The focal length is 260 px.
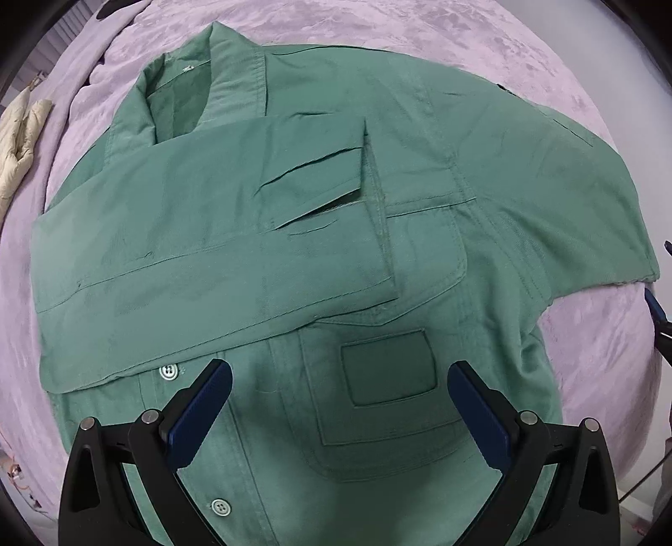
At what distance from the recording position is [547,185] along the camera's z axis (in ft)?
0.597

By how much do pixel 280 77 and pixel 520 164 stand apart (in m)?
0.252

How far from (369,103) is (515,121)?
176mm

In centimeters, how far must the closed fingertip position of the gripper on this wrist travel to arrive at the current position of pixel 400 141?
17.4

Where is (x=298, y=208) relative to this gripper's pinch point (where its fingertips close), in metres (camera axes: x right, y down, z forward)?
(-0.028, -0.091, 0.049)

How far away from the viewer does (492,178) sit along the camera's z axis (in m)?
0.183

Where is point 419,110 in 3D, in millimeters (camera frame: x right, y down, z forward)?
(76, -163, 191)

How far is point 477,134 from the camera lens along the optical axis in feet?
0.633

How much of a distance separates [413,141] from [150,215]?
0.226 metres

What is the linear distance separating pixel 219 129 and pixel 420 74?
218mm

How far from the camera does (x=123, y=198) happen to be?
0.169 m

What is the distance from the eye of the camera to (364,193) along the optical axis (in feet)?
0.607

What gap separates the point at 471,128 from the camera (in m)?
0.194

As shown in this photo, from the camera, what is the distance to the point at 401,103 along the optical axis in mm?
190

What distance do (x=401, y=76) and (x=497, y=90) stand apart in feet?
0.436

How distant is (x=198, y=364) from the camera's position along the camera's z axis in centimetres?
15.3

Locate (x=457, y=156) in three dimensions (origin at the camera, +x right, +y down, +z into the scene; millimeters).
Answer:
(104, -113, 187)

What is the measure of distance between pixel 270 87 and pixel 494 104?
24.5 cm

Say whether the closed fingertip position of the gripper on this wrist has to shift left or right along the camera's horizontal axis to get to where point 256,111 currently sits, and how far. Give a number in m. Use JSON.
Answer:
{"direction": "left", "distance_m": 0.074}

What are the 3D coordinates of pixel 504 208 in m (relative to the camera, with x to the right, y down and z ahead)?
(0.136, -0.063, 0.174)

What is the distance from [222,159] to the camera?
180 mm
